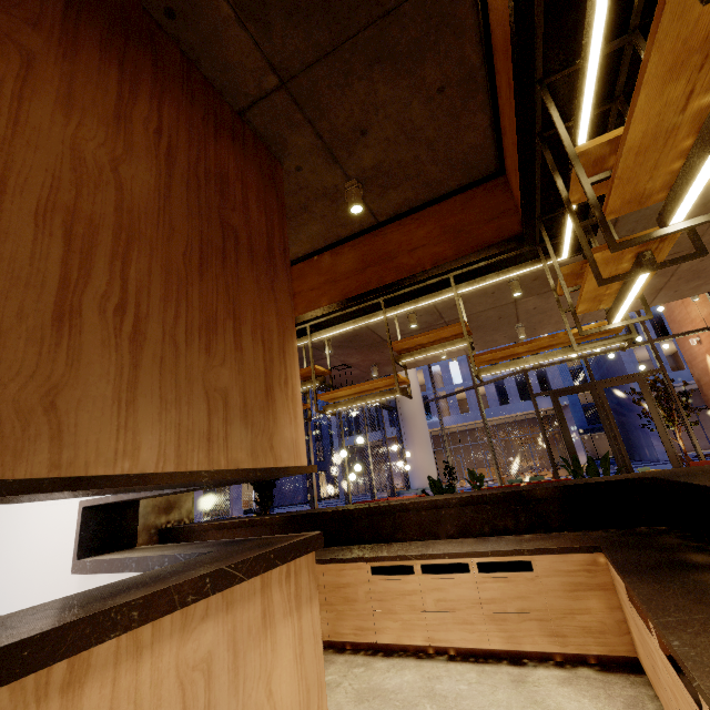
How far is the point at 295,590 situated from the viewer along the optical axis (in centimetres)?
218

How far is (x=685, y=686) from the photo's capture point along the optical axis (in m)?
1.31

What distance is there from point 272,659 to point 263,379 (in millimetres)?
1559

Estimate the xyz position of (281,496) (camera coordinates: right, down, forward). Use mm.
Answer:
(-9481, 18179, 45625)

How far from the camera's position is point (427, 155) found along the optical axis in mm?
3744

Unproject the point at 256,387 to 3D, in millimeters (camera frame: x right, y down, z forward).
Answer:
(-650, 217, 2350)

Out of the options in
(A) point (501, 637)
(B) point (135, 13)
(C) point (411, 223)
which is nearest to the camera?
(B) point (135, 13)

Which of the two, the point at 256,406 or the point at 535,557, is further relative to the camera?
the point at 535,557

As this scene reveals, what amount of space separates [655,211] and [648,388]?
9064 millimetres

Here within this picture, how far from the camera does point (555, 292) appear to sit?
3543 mm

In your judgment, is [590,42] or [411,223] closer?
[590,42]

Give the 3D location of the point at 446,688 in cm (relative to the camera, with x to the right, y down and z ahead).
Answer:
(67, 243, 259)

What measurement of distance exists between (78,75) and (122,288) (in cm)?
111

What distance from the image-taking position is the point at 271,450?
2312 mm

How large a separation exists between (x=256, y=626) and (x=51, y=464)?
1.32m

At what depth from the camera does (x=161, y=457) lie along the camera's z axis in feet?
5.33

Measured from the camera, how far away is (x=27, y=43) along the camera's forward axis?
1567mm

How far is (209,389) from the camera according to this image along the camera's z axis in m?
1.98

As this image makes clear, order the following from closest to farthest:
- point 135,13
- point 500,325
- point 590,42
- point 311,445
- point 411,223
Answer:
point 590,42, point 135,13, point 411,223, point 500,325, point 311,445

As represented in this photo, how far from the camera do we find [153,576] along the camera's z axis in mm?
1718

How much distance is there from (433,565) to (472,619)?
18.7 inches

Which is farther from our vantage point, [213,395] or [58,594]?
[58,594]

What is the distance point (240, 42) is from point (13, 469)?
9.94 feet
